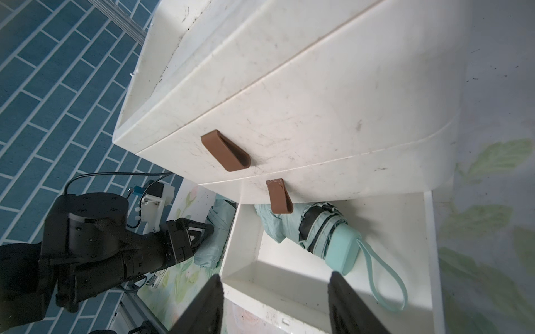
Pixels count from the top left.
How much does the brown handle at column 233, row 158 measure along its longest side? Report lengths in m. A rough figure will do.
Roughly 0.04 meters.
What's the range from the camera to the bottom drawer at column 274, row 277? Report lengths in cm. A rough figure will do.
The bottom drawer at column 274, row 277 sits about 30 centimeters away.
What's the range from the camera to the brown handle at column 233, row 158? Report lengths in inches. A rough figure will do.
Depth: 6 inches.
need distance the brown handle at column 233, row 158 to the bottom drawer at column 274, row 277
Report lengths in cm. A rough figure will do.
The distance is about 23 centimeters.
